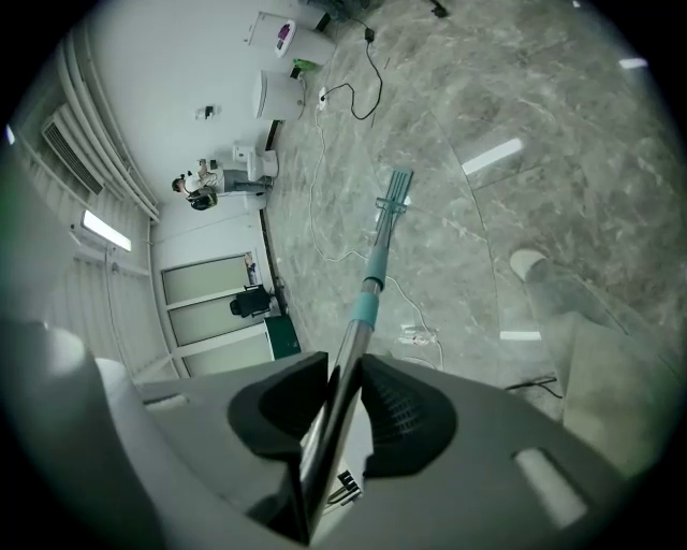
(1) What's the straight distance from the spot at x=430, y=233 over to the spot at x=303, y=297, in m? Return JSON.
Solution: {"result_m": 1.9}
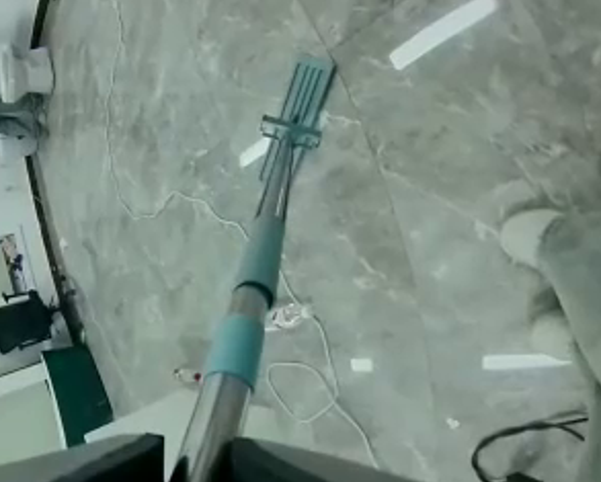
(2) What's the straight distance from the spot at x=35, y=290 over to the spot at x=42, y=175, in m? Return JSON.
Solution: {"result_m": 1.4}
